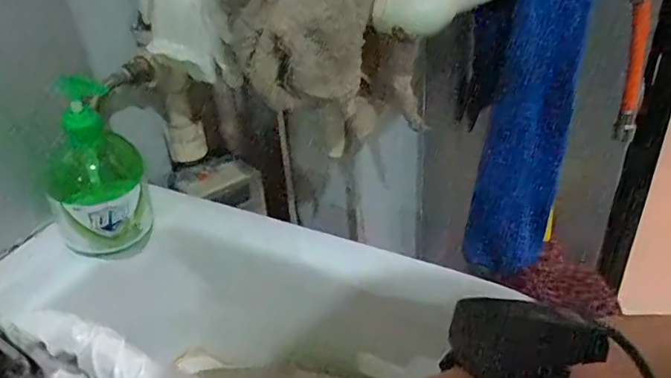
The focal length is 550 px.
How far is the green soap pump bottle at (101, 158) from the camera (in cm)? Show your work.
Edge pixels: (71, 76), (108, 254)
Physical span ≈ 16.1 cm
Span in the image = √((108 - 71)² + (254 - 76)²) = 182 px
Distance = focal length · physical span / span in the image = 550 · 16.1 / 182 = 48.7 cm
